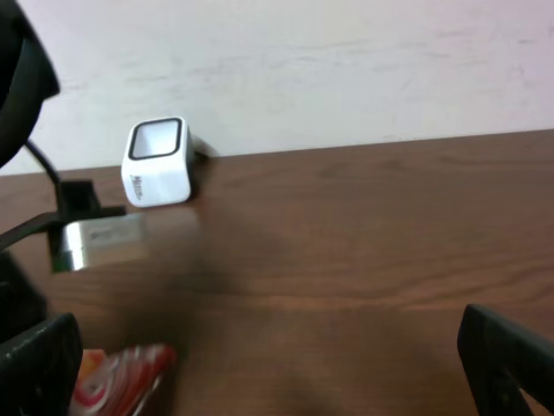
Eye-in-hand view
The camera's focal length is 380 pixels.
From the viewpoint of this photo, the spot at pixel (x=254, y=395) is 0.255 metres away.
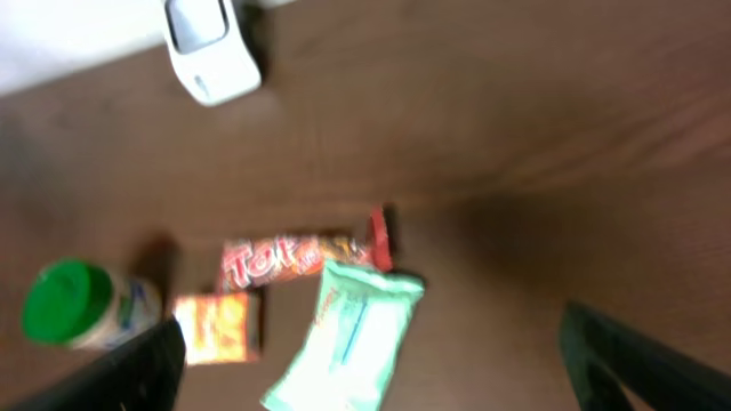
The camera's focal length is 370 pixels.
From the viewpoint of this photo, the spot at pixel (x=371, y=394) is 0.274 metres away.
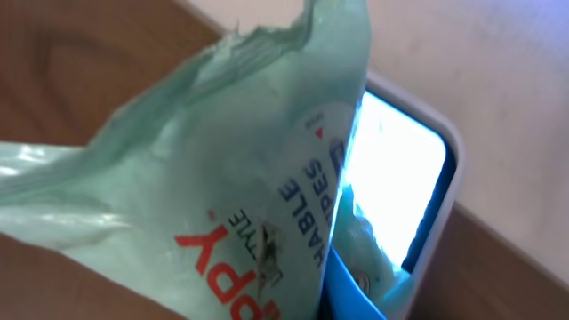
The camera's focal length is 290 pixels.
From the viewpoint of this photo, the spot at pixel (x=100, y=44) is 0.193 metres away.
